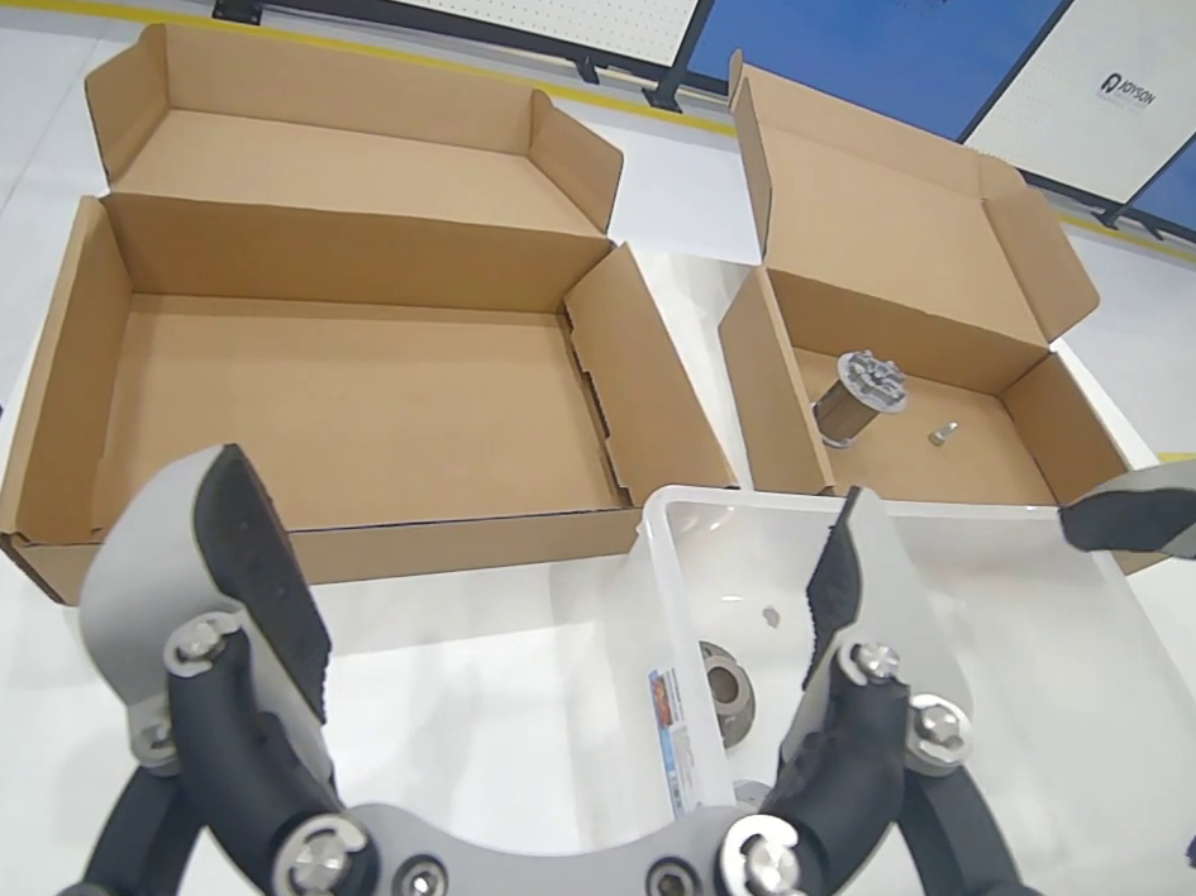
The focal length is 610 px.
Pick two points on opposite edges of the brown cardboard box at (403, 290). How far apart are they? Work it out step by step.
Actual size ≈ 33.1 cm
Endpoints: (47, 319), (638, 272)
Size in pixels = sqrt((638 - 47)^2 + (319 - 272)^2) = 593 px
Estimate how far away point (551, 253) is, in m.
0.419
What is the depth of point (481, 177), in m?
0.482
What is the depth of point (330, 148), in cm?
46.2
